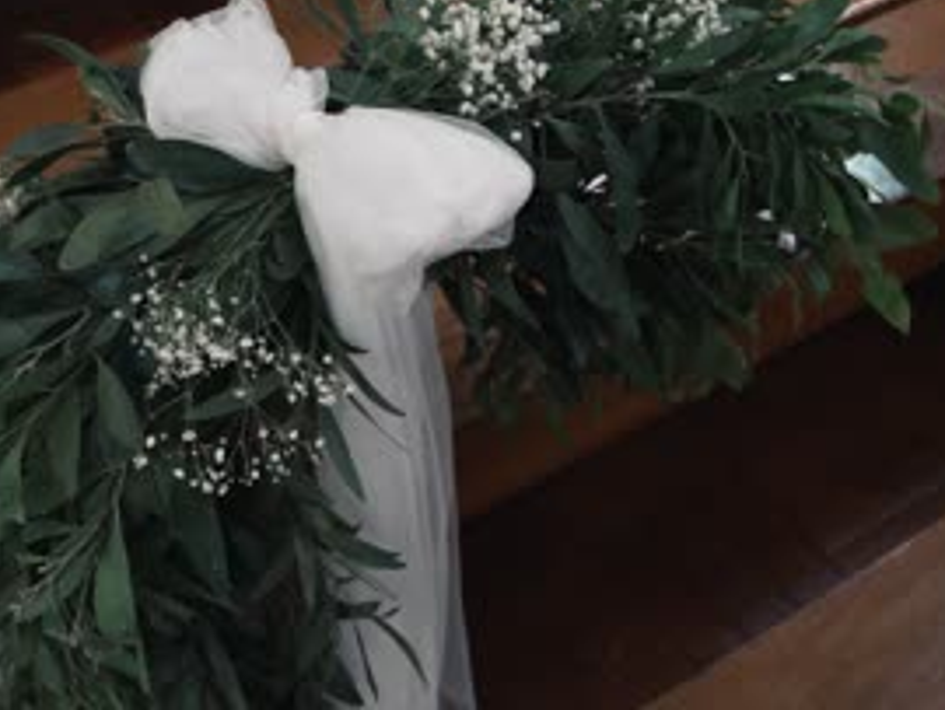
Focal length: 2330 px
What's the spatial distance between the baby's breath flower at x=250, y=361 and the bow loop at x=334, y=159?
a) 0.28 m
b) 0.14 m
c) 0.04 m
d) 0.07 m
b
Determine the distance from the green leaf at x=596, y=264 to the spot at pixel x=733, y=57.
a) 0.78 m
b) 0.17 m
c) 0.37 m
b
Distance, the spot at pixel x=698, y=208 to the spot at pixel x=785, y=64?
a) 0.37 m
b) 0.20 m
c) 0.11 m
c
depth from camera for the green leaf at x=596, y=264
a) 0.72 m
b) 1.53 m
b
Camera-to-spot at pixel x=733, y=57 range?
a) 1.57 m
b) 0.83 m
a
